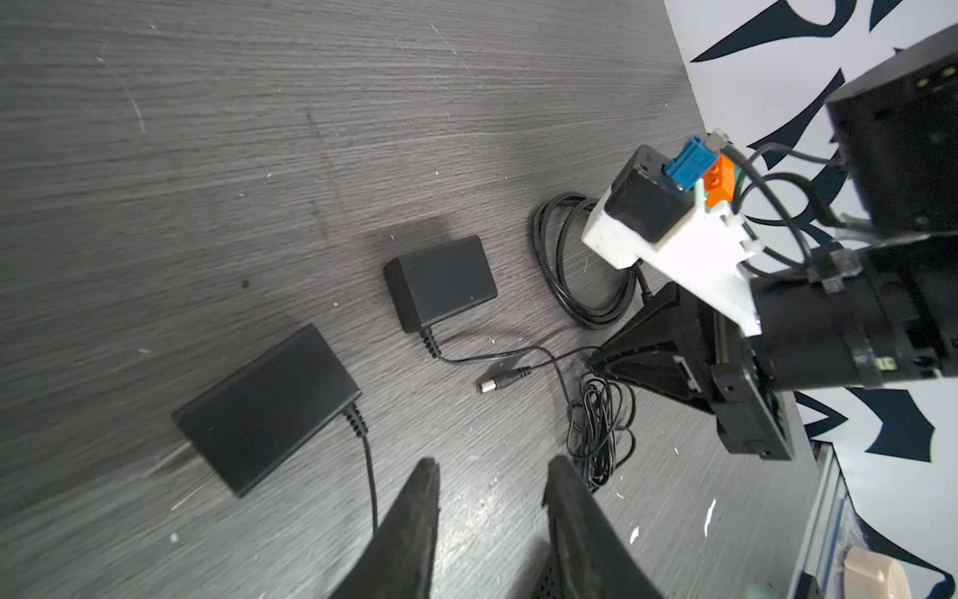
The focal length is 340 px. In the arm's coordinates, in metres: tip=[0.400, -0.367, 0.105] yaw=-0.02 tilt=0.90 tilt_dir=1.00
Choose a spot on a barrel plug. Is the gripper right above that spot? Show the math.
Barrel plug: pixel (500, 383)
Going straight down, the gripper lands at: (388, 441)
Offset right in the image ≈ 0.067 m
Offset up in the image ≈ 0.025 m
Image right, in the arm's axes = (cos(yaw), sin(yaw)) = (cos(-0.02), sin(-0.02)) = (1.000, -0.020)
Image up, in the arm's axes = (-sin(yaw), cos(yaw)) = (0.020, 1.000)
Move = offset right · image right + offset up · image up = 0.067 · (1.000, -0.020) + 0.025 · (0.020, 1.000) = (0.068, 0.024) m
New position = tip + move = (0.400, -0.367) + (0.068, 0.024) = (0.468, -0.343) m
Length of the move = √(0.068² + 0.024²) = 0.072 m
Lined up (within 0.02 m)? 0.072 ≥ 0.02, so no
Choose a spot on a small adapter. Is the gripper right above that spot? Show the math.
Small adapter: pixel (440, 283)
Going straight down, the gripper lands at: (388, 441)
Offset right in the image ≈ 0.013 m
Offset up in the image ≈ 0.070 m
Image right, in the arm's axes = (cos(yaw), sin(yaw)) = (cos(-0.02), sin(-0.02)) = (1.000, -0.020)
Image up, in the arm's axes = (-sin(yaw), cos(yaw)) = (0.020, 1.000)
Move = offset right · image right + offset up · image up = 0.013 · (1.000, -0.020) + 0.070 · (0.020, 1.000) = (0.014, 0.070) m
New position = tip + move = (0.400, -0.367) + (0.014, 0.070) = (0.414, -0.297) m
Length of the move = √(0.014² + 0.070²) = 0.071 m
Lined up (within 0.02 m)? 0.071 ≥ 0.02, so no
